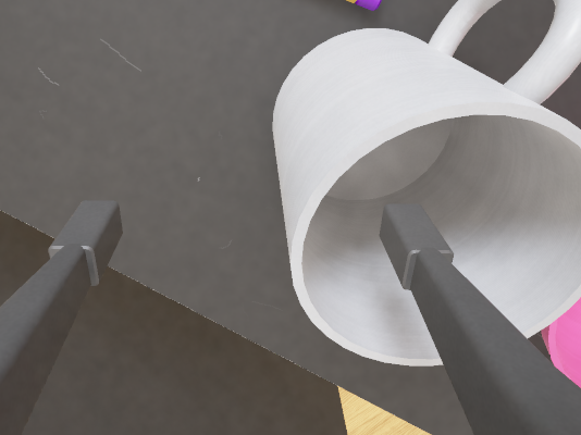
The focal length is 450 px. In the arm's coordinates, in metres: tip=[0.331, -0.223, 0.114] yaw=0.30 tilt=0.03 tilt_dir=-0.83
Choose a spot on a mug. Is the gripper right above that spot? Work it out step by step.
Mug: at (462, 171)
Going straight down, the gripper lands at: (249, 108)
Offset right in the picture ~ 0.092 m
Offset up in the picture ~ -0.019 m
Picture right, in the arm's axes = (cos(yaw), sin(yaw)) = (cos(0.30), sin(0.30)) = (0.955, 0.296)
Picture up, in the arm's axes = (-sin(yaw), cos(yaw)) = (-0.296, 0.955)
Move = offset right * picture right + offset up * picture up = 0.092 * (0.955, 0.296) + (-0.019) * (-0.296, 0.955) = (0.093, 0.009) m
New position = tip + move = (0.331, -0.223) + (0.093, 0.009) = (0.424, -0.214) m
Length of the move = sqrt(0.093**2 + 0.009**2) = 0.093 m
Lined up (within 0.02 m)? 0.093 >= 0.02, so no
